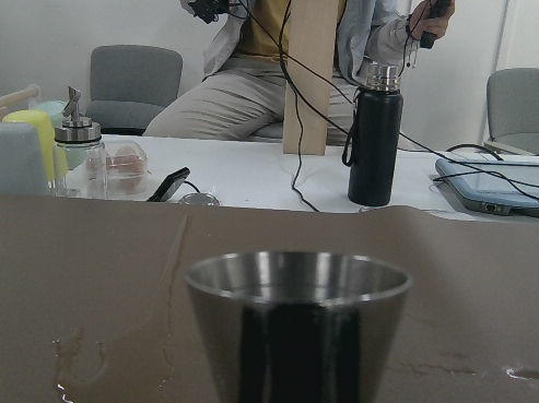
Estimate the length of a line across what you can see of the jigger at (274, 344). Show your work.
Physical span ≈ 8.0 cm
Opposite edges: (203, 344), (390, 344)
Span in pixels = 390 - 203 = 187 px
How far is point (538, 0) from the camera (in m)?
2.27
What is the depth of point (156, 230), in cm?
46.7
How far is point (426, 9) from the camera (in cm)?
125.1
